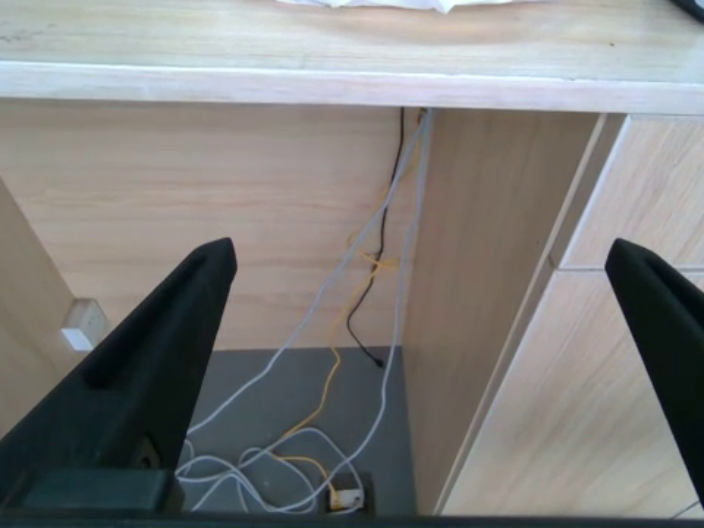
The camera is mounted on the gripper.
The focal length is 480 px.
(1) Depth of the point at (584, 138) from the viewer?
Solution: 28.9 centimeters
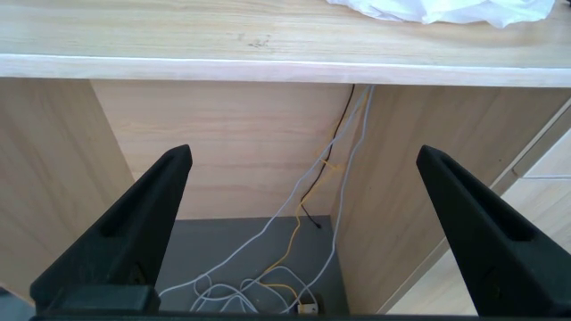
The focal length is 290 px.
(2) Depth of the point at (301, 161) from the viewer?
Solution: 101.3 centimeters
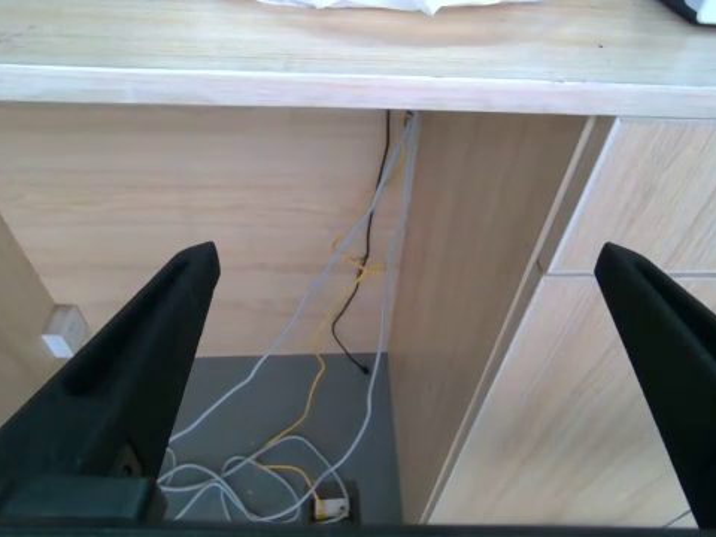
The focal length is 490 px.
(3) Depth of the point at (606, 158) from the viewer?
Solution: 27.8 centimeters
